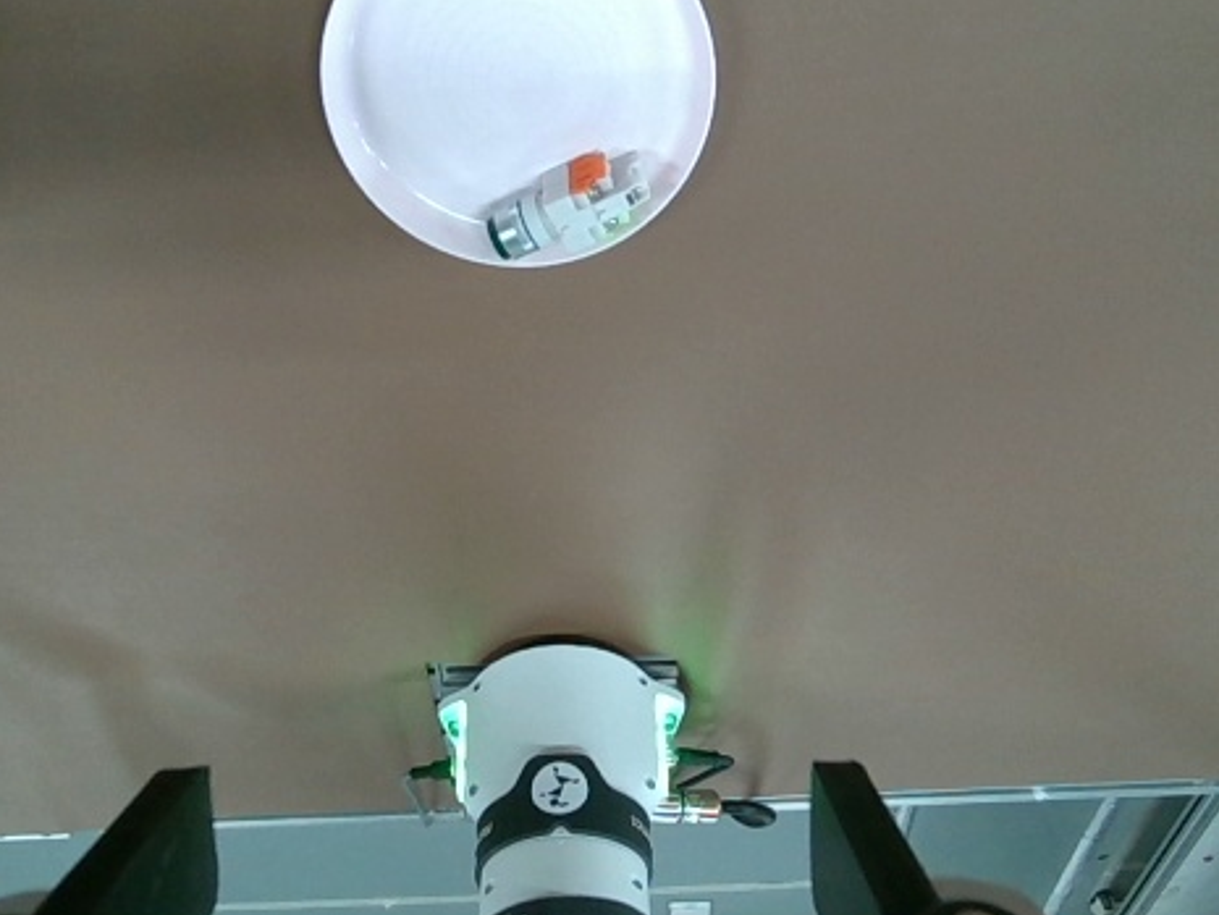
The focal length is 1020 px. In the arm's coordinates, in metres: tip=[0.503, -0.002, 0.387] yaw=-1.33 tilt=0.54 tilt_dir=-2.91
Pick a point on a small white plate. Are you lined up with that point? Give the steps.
Small white plate: pixel (512, 30)
Where the gripper would land: (549, 33)
Gap right in the picture: about -0.018 m
Gap up in the picture: about 0.002 m
Picture right, in the arm's axes = (cos(yaw), sin(yaw)) = (cos(-1.33), sin(-1.33)) = (0.238, -0.971)
Picture up, in the arm's axes = (-sin(yaw), cos(yaw)) = (0.971, 0.238)
Move = gap right * picture right + gap up * picture up = -0.018 * (0.238, -0.971) + 0.002 * (0.971, 0.238) = (-0.002, 0.018) m
Goal = tip + move = (0.503, -0.002) + (-0.002, 0.018) = (0.501, 0.016) m
Length of the move = sqrt((-0.002)^2 + 0.018^2) = 0.018 m
Lined up (within 0.02 m)? 0.018 < 0.02, so yes
